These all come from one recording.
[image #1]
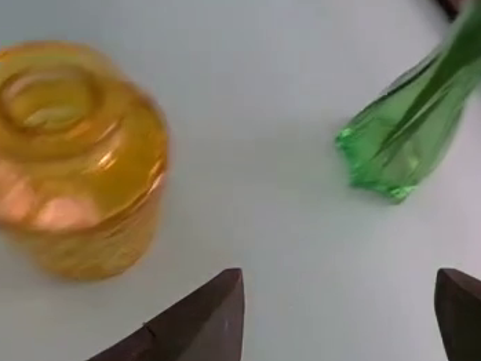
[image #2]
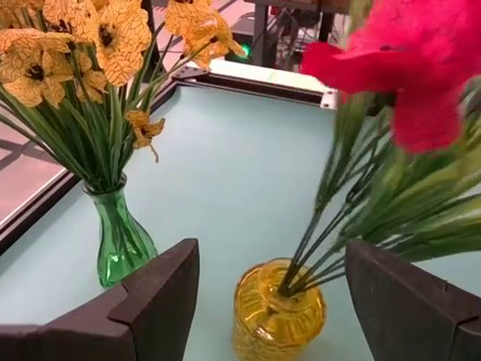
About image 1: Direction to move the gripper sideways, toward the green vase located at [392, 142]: right.
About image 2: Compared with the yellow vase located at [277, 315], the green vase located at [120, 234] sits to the left in the photo.
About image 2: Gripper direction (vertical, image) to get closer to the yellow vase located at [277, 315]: down.
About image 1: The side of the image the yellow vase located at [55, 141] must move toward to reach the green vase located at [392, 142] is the right.
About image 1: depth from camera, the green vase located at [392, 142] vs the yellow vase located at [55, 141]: farther
